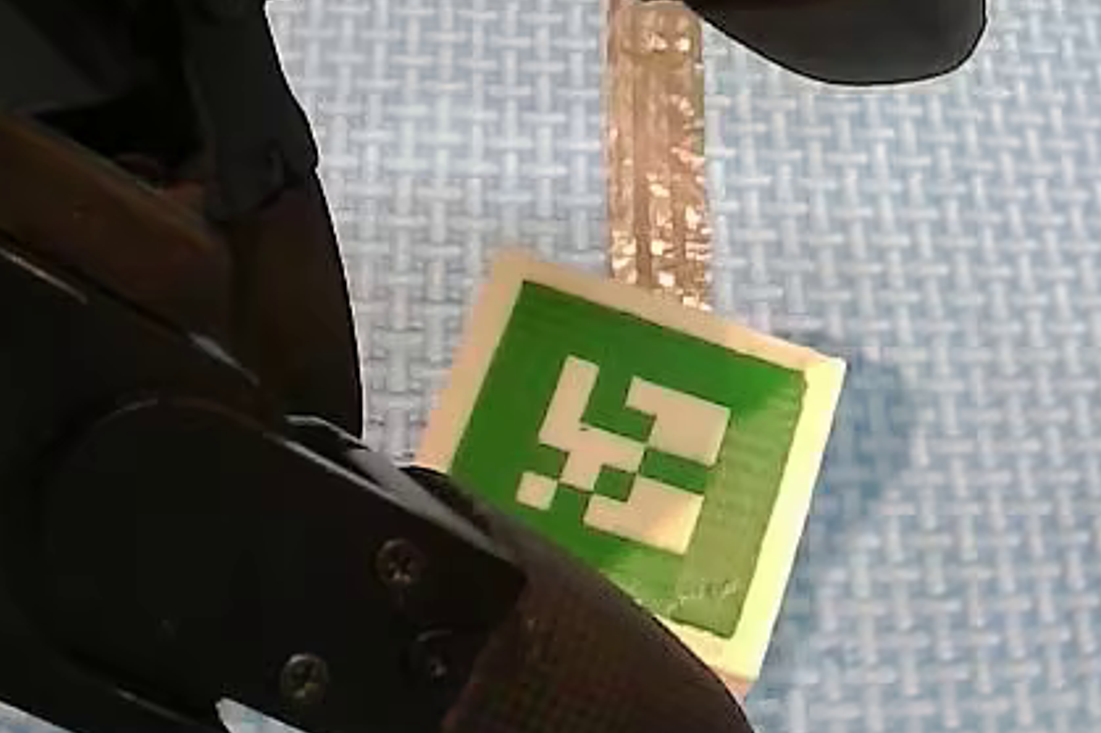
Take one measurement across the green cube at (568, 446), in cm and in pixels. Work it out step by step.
Real size ≈ 3.2 cm
Edge pixels: (441, 400), (799, 530)
Size in pixels = √((799 - 441)² + (530 - 400)²) = 381 px
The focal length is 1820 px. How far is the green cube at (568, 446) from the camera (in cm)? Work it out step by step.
Distance = focal length · real size / size in pixels = 1820 · 3.2 / 381 = 15.3 cm
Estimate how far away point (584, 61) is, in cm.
22.3
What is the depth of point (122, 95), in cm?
12.4
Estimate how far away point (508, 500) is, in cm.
14.8
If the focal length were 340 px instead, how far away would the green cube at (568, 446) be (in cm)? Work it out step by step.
Distance = focal length · real size / size in pixels = 340 · 3.2 / 381 = 2.9 cm
